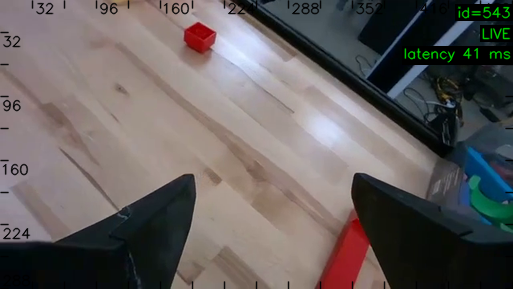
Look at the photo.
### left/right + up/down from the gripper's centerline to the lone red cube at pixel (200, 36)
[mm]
87 left, 66 up

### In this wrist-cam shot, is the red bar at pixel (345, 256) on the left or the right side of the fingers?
right

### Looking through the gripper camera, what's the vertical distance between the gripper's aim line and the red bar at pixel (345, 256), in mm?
125 down

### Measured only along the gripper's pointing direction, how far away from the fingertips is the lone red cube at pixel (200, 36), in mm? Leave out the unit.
291

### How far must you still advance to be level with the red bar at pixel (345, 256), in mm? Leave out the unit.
90

